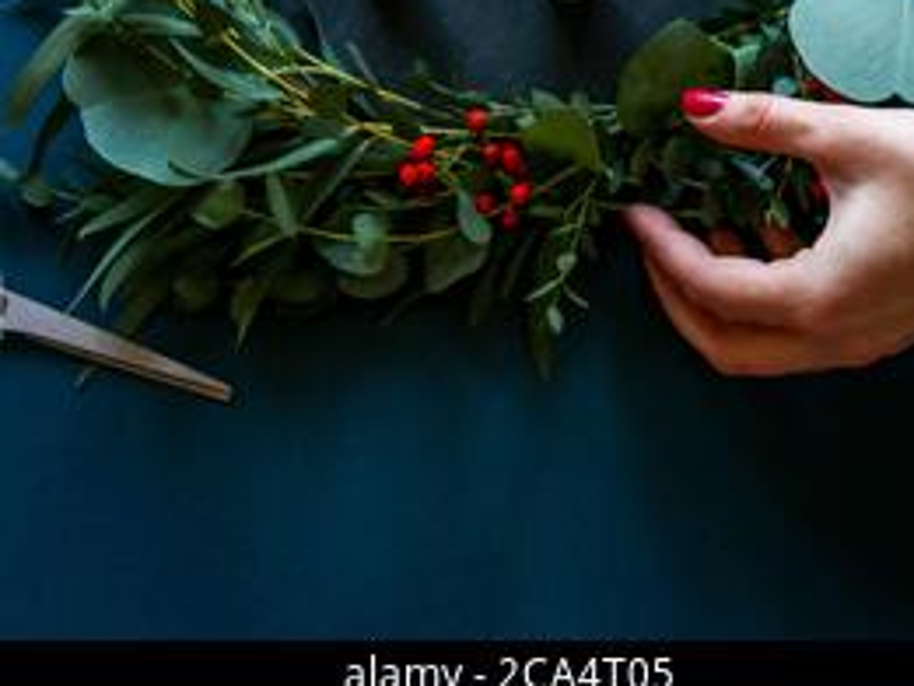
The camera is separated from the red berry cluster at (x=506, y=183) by 1071 mm.
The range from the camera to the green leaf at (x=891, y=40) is 1079 mm.
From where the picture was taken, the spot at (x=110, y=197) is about 1066 mm away.
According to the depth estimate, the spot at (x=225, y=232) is 1062 mm from the camera.
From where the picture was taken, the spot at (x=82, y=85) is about 1054 mm away.
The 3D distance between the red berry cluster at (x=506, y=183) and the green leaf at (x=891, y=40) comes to 138 mm.
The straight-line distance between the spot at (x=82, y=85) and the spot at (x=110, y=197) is 41 mm.
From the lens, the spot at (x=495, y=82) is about 1100 mm away.
